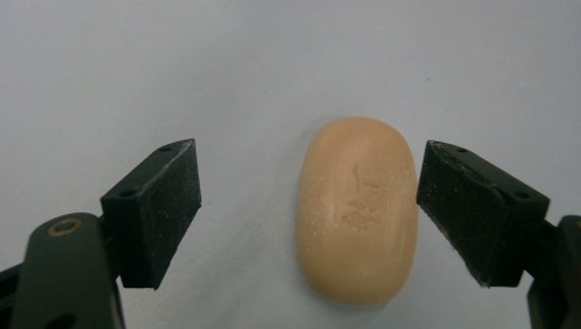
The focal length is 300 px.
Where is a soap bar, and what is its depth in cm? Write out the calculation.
Position in the image: (358, 209)
Edge pixels: (356, 118), (356, 303)
Apparent span = 303 - 118 = 185 px
Actual span ≈ 8.8 cm
Distance from the camera = focal length · actual span / apparent span = 300 · 8.8 / 185 = 14.3 cm
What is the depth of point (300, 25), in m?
0.195
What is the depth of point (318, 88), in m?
0.182
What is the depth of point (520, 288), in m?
0.148
